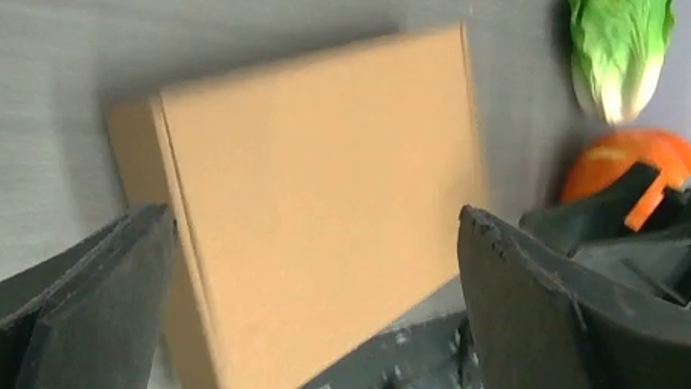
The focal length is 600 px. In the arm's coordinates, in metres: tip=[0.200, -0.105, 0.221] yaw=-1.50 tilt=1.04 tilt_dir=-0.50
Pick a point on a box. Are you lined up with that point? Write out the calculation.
Box: at (318, 177)
Where the gripper would land if it went straight down: (33, 157)
Gap right in the picture ≈ 0.139 m
Gap up in the picture ≈ -0.016 m
Picture right, in the arm's axes = (cos(yaw), sin(yaw)) = (cos(-1.50), sin(-1.50)) = (0.071, -0.997)
Picture up, in the arm's axes = (-sin(yaw), cos(yaw)) = (0.997, 0.071)
Move = gap right * picture right + gap up * picture up = 0.139 * (0.071, -0.997) + (-0.016) * (0.997, 0.071) = (-0.006, -0.140) m
New position = tip + move = (0.200, -0.105) + (-0.006, -0.140) = (0.194, -0.245) m
Length of the move = sqrt((-0.006)^2 + (-0.140)^2) = 0.140 m
Lined up (within 0.02 m)? 0.140 >= 0.02, so no
